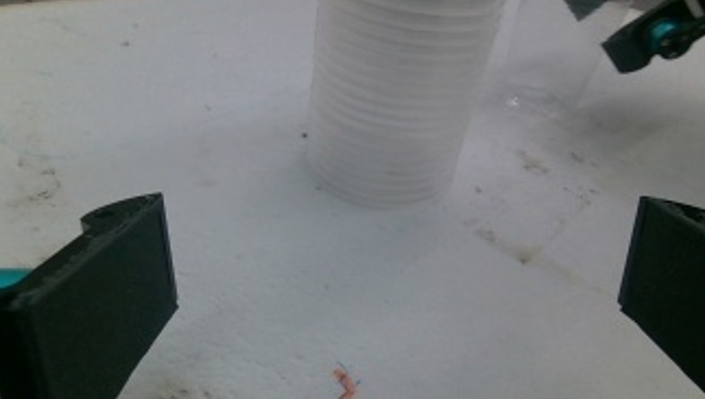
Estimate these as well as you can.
I need to know: is the small red fleck at 345,384 over 9 centimeters from the camera? Return a boolean.
True
How much distance lies between the surface at 682,62 and the small red fleck at 345,384, point to point, in centimetres? Just the number.
45.2
How far back from the lens is the surface at 367,214, in centimetres? Just the number.
19.7
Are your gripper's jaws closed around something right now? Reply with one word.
No
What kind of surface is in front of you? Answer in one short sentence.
It is a white, flat surface with some dark smudges and specks on it.
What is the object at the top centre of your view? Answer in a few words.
A stack of translucent plastic cups or containers
What's the range from the camera to the surface at 64,110, in centimetres? Just the number.
23.2
